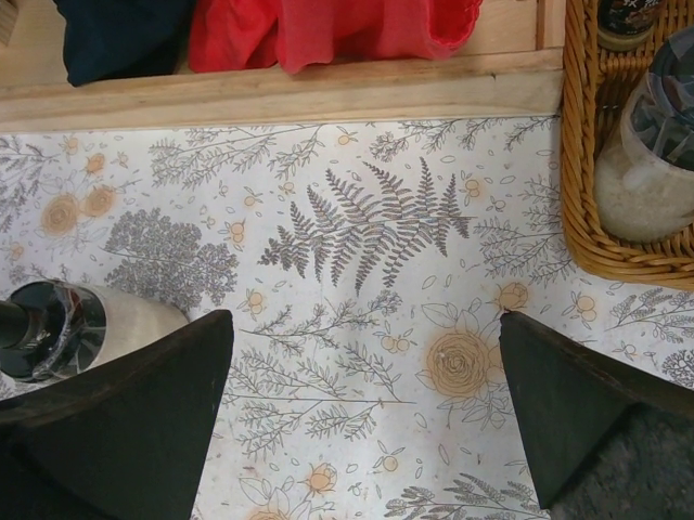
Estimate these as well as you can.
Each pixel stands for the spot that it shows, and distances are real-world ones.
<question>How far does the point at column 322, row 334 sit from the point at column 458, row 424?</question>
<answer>Best guess: 10.8 cm.</answer>
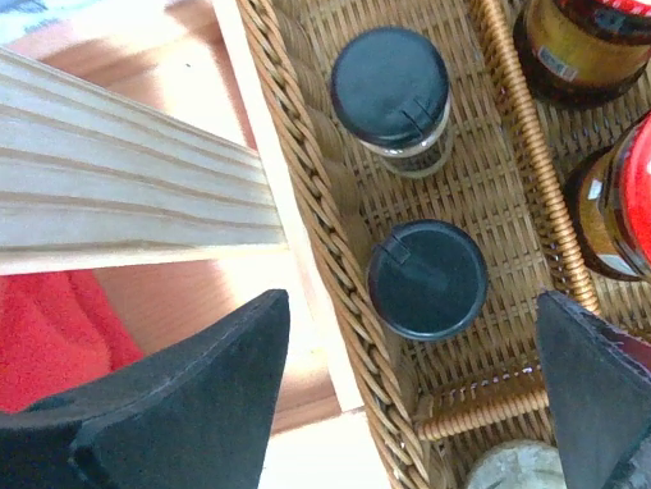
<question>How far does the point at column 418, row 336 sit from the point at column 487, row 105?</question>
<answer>Best guess: 15.0 cm.</answer>
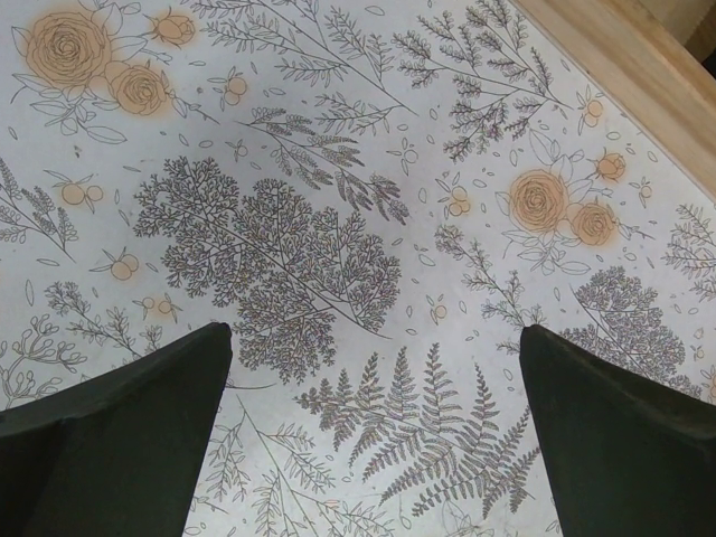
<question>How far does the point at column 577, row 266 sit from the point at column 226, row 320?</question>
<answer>Best guess: 21.6 cm.</answer>
